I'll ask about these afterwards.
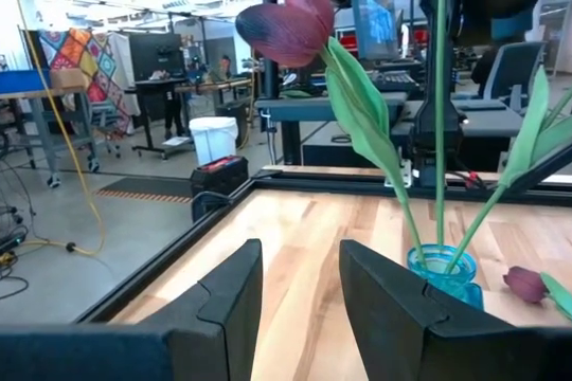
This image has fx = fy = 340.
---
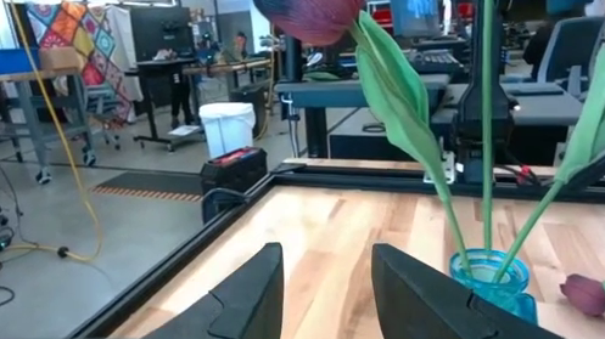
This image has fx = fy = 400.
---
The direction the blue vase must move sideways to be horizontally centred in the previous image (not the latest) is left.
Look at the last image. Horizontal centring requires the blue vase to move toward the left.
